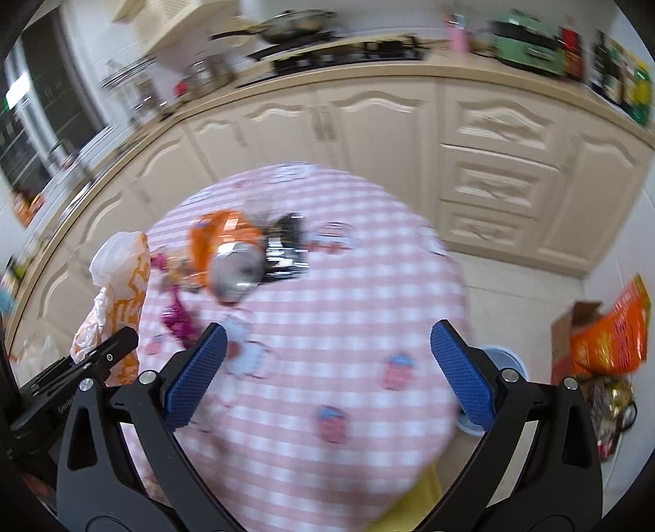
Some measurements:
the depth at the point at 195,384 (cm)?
The point at 195,384 sits about 7.6 cm away.
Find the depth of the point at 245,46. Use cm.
Somewhere near 107.3 cm.
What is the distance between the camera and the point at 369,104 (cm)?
Somewhere near 67.3 cm.
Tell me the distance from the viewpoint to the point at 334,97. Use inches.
Its depth is about 27.5 in.
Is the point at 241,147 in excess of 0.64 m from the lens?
Yes.
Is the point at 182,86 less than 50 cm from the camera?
No.
